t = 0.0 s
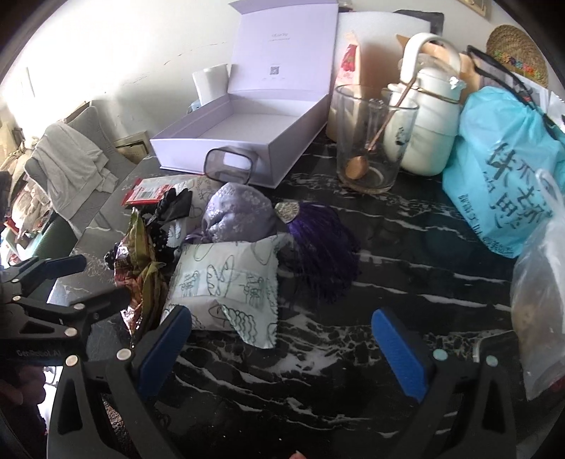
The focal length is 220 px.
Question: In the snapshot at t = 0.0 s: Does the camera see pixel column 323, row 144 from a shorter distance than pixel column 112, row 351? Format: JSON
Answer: {"estimate": false}

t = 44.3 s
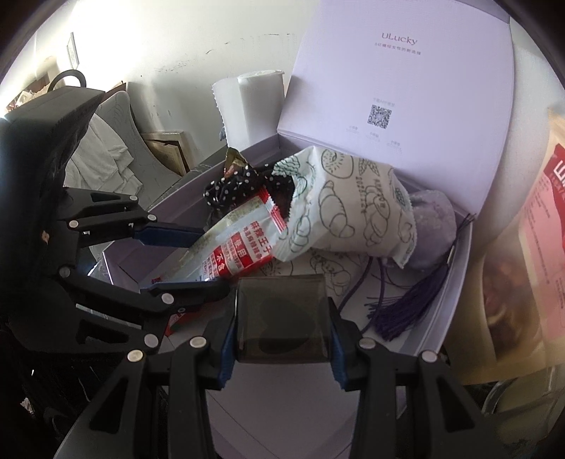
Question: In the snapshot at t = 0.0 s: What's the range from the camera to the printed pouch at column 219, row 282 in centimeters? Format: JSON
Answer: {"estimate_cm": 13.0}

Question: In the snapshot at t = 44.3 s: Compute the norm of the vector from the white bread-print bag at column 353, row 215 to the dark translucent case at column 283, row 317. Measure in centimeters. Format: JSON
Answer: {"estimate_cm": 6.1}

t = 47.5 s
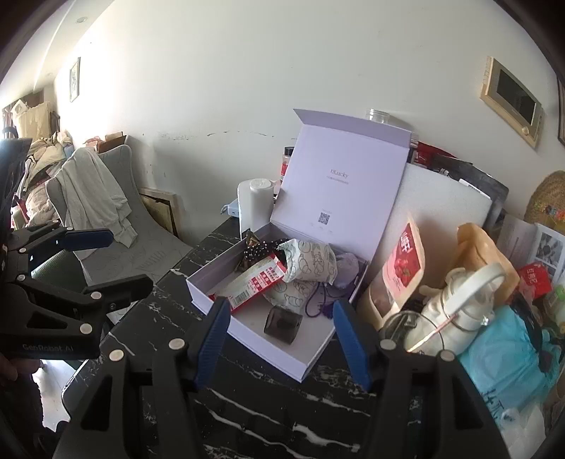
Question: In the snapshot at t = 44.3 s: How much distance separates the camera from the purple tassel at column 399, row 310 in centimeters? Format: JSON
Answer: {"estimate_cm": 14.5}

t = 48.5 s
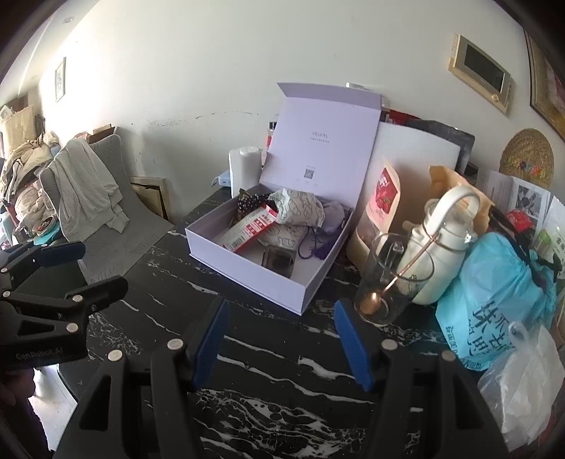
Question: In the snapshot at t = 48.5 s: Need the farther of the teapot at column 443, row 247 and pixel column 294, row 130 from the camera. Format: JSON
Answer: {"estimate": "pixel column 294, row 130"}

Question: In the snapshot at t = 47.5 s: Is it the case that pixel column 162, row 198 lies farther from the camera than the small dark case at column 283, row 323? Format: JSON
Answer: {"estimate": true}

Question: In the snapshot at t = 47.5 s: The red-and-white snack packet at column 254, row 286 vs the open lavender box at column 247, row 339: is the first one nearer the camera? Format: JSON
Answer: {"estimate": false}

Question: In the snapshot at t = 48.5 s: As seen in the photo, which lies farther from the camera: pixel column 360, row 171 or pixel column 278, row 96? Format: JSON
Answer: {"estimate": "pixel column 278, row 96"}

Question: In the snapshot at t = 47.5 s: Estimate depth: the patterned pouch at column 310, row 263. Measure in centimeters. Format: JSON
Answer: {"estimate_cm": 33.0}

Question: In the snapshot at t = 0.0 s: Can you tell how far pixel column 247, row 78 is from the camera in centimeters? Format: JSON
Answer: {"estimate_cm": 35.5}

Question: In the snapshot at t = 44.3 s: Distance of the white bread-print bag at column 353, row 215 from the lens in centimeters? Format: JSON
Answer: {"estimate_cm": 10.6}

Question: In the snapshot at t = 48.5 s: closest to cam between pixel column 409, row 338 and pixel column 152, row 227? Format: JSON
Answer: {"estimate": "pixel column 409, row 338"}

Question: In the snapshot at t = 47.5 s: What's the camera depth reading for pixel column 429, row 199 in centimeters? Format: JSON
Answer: {"estimate_cm": 29.9}

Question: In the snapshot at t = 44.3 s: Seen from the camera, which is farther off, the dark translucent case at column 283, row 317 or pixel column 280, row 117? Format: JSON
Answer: {"estimate": "pixel column 280, row 117"}

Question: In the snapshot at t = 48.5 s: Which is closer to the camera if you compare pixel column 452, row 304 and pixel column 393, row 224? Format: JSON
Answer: {"estimate": "pixel column 452, row 304"}

